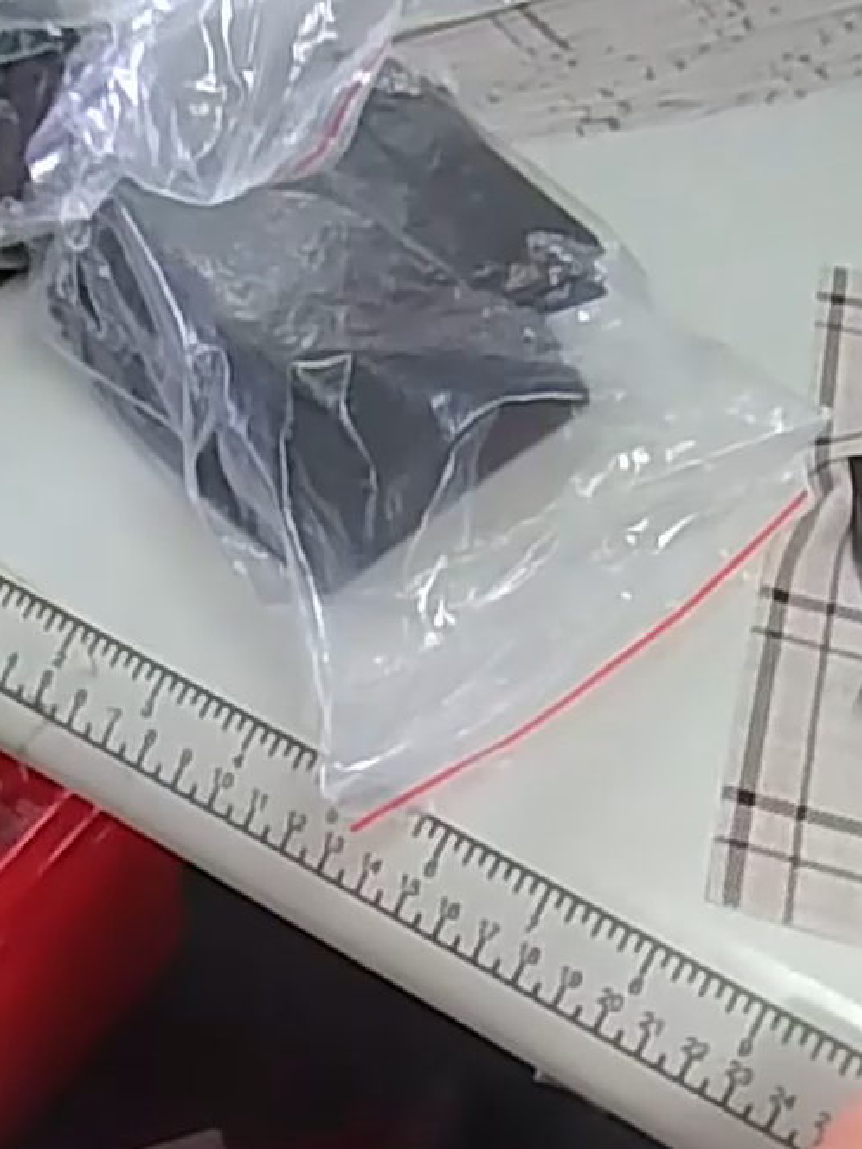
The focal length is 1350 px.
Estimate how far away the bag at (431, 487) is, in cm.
32.7
